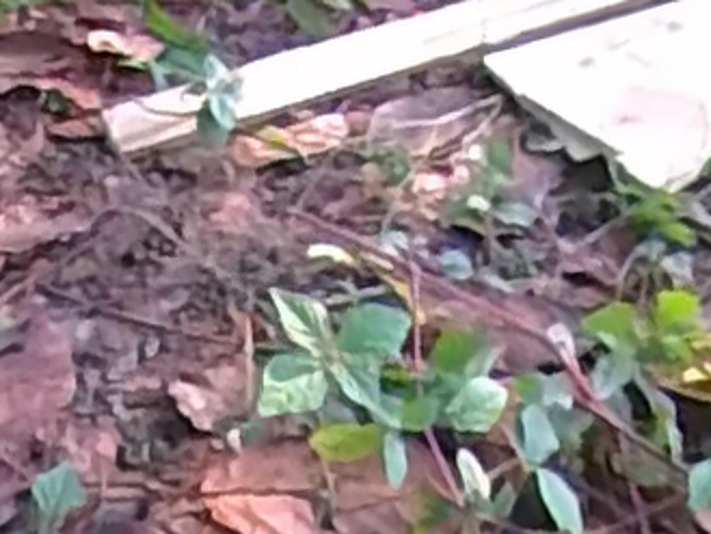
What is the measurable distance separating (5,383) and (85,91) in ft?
0.819

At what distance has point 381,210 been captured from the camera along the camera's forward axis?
826mm

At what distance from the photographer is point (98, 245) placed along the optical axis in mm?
763

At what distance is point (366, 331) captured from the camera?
470 mm

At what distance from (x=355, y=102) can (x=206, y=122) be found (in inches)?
4.35

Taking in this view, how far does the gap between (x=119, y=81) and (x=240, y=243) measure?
160mm

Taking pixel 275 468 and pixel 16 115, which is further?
pixel 16 115

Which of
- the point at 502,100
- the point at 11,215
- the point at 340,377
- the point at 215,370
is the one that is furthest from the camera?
the point at 502,100

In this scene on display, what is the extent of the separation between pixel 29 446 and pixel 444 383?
23.6 centimetres

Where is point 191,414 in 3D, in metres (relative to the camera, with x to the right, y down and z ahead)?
(-0.082, 0.074, 0.679)

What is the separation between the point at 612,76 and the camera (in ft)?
2.896

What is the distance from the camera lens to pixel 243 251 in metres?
0.786

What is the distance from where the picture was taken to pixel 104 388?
698 millimetres

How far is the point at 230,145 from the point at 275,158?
0.030m

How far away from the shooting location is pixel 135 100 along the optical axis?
86.1 cm

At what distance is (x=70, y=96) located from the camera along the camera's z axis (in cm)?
88.7

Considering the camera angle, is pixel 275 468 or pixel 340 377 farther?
pixel 275 468

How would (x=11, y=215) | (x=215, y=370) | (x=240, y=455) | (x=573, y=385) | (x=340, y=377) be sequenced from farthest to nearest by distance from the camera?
(x=11, y=215)
(x=215, y=370)
(x=240, y=455)
(x=573, y=385)
(x=340, y=377)

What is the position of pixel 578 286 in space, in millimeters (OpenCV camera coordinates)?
(122, 11, 741)

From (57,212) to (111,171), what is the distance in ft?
0.161

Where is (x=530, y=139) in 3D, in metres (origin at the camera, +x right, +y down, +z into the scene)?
(0.110, -0.080, 0.847)

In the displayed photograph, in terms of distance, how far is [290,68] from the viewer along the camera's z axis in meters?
0.893
